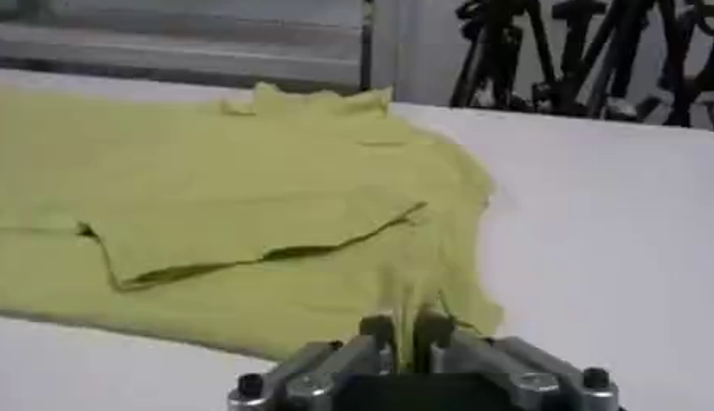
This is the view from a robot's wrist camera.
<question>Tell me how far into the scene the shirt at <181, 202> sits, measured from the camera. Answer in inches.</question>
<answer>That's 12.8 inches.</answer>
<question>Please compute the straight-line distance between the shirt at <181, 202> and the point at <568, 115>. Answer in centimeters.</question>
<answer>Somewhere around 91.2 centimeters.</answer>
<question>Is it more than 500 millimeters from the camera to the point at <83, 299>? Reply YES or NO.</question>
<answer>NO</answer>
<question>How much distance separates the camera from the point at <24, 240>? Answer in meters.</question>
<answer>0.287 meters or so.</answer>
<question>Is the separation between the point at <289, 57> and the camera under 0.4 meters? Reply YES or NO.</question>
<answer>NO</answer>
